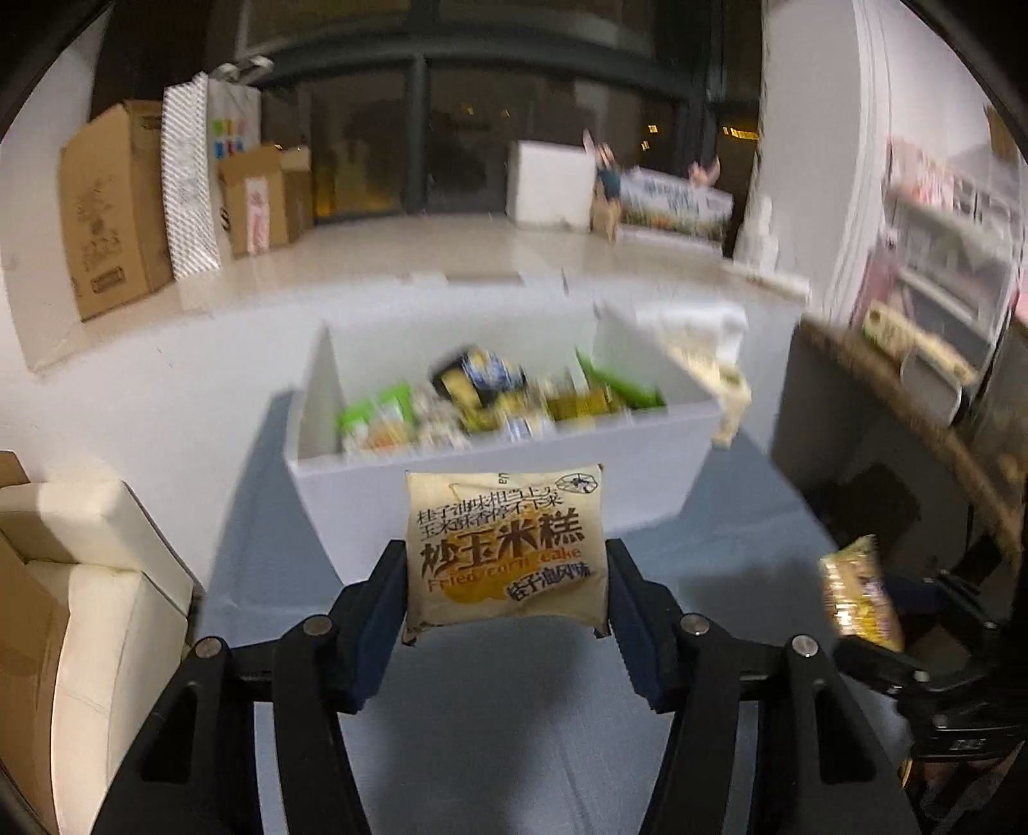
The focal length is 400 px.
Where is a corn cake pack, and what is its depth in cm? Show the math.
Location: (506, 546)
Opposite edges: (406, 559), (606, 549)
Apparent size = sqrt((606 - 406)^2 + (559 - 549)^2) = 200 px
True size: about 5.7 cm
Distance from the camera = focal length * true size / apparent size = 400 * 5.7 / 200 = 11.4 cm
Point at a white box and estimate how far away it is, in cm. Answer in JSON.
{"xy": [514, 449], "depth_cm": 21.1}
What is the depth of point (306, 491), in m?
0.189
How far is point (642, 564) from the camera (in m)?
0.288
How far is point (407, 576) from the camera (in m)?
0.104
